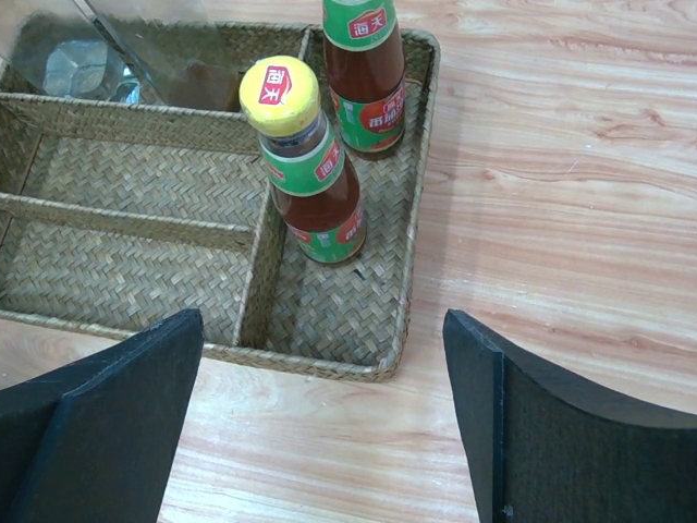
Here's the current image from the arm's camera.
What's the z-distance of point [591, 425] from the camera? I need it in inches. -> 2.5
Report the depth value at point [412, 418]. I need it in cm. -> 32.9
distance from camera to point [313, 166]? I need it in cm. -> 22.2
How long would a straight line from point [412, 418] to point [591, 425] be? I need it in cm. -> 28.0
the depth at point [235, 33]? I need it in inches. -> 14.7
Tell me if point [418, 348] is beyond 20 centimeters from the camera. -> yep
